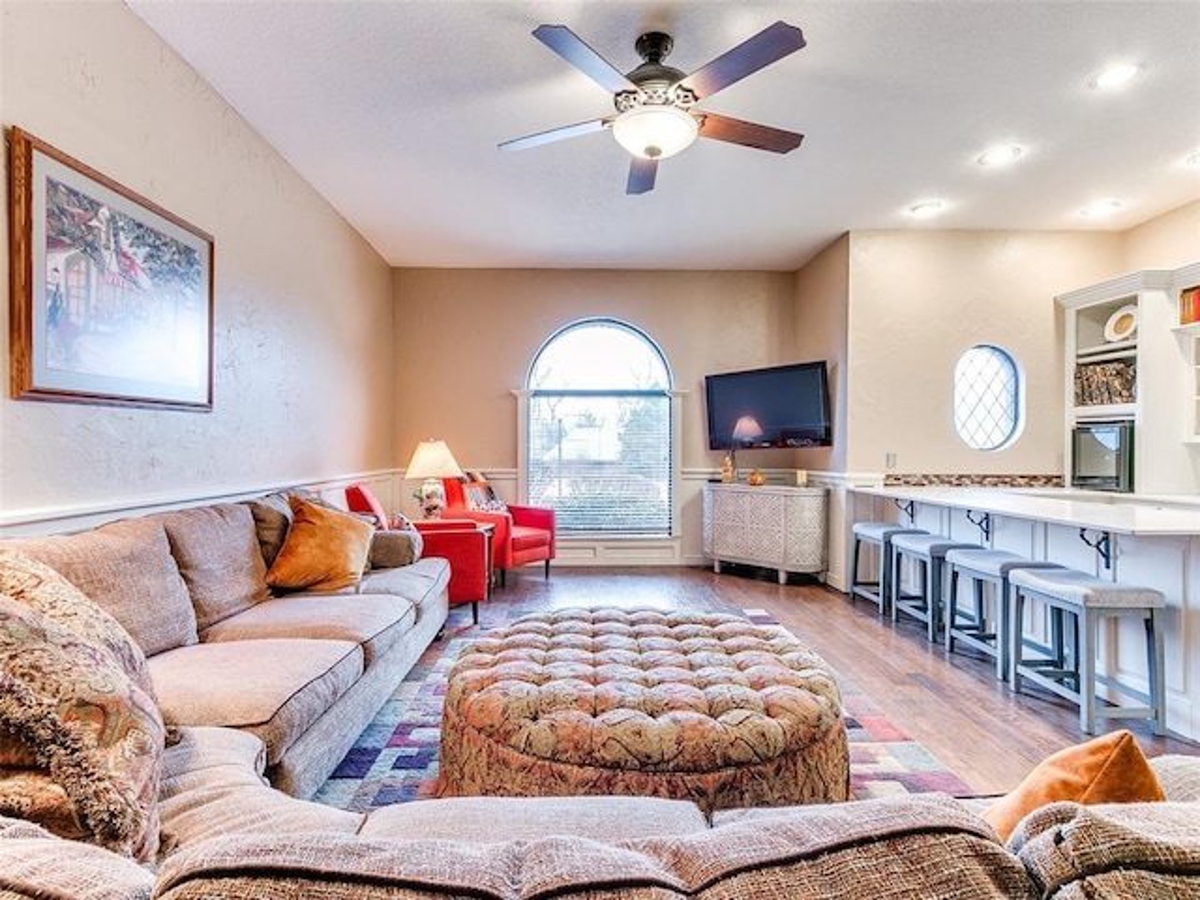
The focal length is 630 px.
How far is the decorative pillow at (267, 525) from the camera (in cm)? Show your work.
Opposite edges: (252, 499), (270, 567)
True size: about 32.7 cm
Size in pixels = sqrt((270 - 252)^2 + (567 - 499)^2) = 70 px
Distance from the camera = focal length * true size / size in pixels = 630 * 32.7 / 70 = 294.3 cm
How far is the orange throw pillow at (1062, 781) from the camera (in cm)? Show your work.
Opposite edges: (981, 814), (1153, 768)
True size: about 19.4 cm
Size in pixels = sqrt((1153 - 981)^2 + (814 - 768)^2) = 178 px
Distance from the camera = focal length * true size / size in pixels = 630 * 19.4 / 178 = 68.7 cm
